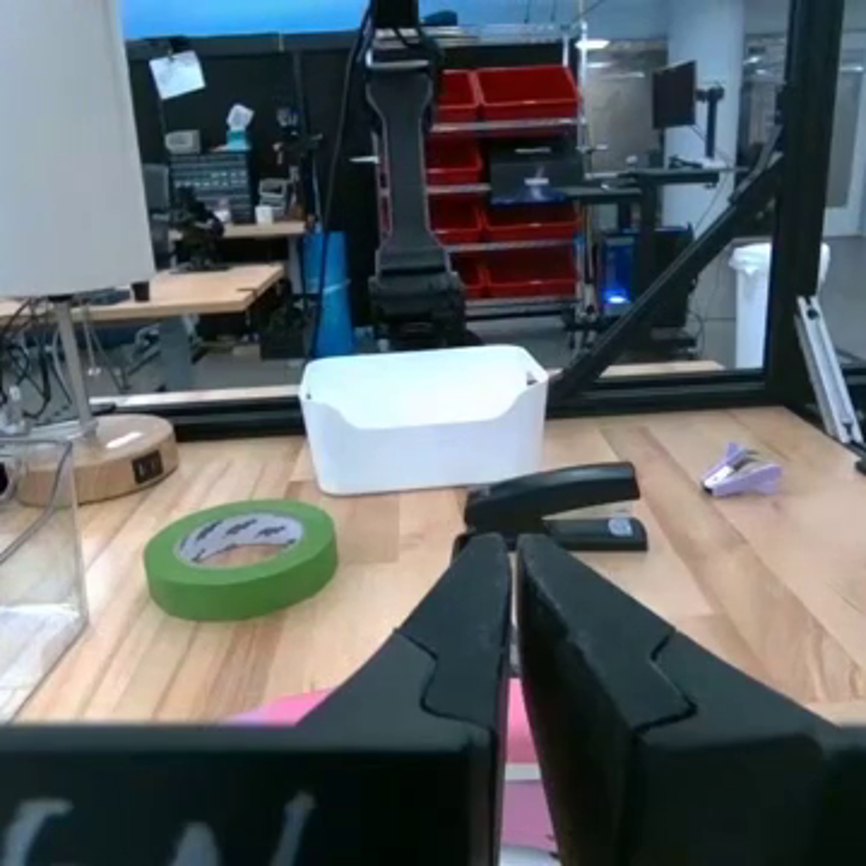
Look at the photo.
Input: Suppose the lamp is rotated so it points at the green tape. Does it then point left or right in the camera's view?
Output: right
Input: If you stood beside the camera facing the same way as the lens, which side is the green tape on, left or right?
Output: left
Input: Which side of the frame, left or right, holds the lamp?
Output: left
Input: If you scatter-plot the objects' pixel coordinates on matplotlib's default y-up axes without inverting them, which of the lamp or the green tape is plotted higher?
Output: the green tape
